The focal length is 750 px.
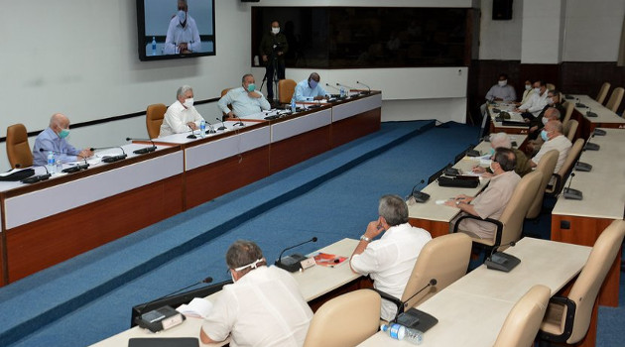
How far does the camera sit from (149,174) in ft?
21.9

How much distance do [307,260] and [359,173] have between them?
5475 mm

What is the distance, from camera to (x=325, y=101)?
1100cm

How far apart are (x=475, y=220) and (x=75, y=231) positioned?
311 centimetres

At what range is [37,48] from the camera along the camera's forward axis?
8570mm

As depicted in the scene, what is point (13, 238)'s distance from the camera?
5.27 m

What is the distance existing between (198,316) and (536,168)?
4.07 meters

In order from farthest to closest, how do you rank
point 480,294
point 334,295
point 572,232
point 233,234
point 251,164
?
point 251,164 → point 233,234 → point 572,232 → point 334,295 → point 480,294

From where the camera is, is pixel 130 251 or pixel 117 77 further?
pixel 117 77

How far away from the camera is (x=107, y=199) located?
622cm

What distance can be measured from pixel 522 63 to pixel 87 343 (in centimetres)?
1177

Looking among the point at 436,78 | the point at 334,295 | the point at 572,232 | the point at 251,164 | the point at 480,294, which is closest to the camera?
the point at 480,294

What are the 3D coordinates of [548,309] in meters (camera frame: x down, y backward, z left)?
(0.77, -4.24, -1.34)

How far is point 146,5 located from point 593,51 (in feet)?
29.9

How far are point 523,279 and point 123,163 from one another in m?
3.66

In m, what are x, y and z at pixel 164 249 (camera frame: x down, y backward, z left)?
(0.62, -6.14, 1.22)

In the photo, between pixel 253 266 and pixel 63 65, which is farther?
pixel 63 65

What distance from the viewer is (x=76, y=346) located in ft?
15.2

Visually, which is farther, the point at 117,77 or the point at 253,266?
the point at 117,77

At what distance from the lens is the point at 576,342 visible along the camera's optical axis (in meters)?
3.99

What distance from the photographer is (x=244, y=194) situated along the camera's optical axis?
317 inches

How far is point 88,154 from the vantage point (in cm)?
652

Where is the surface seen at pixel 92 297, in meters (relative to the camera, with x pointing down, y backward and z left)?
(0.88, -5.31, 1.56)
